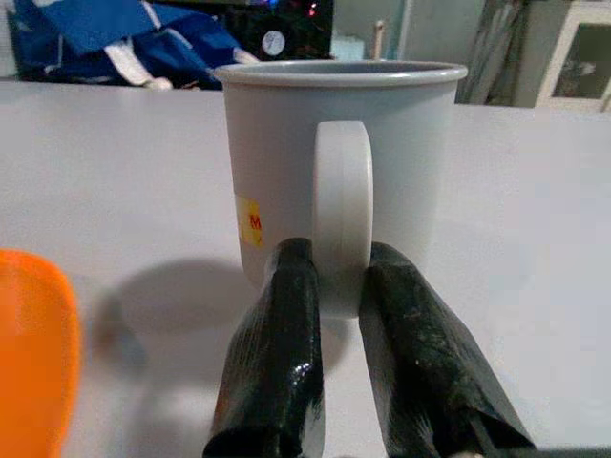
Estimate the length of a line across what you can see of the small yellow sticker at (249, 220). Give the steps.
True size ~ 1.8 cm
Endpoints: (247, 198), (252, 244)
Size in the image = sqrt((252 - 247)**2 + (244 - 198)**2) = 46 px
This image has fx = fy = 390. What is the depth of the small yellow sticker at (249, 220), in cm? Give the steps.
Depth = focal length * true size / size in the image = 390 * 1.8 / 46 = 15.3 cm
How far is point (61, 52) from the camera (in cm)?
66.9
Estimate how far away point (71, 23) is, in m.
0.64
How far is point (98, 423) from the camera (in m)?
0.13
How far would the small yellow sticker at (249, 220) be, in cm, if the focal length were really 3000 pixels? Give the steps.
Depth = focal length * true size / size in the image = 3000 * 1.8 / 46 = 117.4 cm
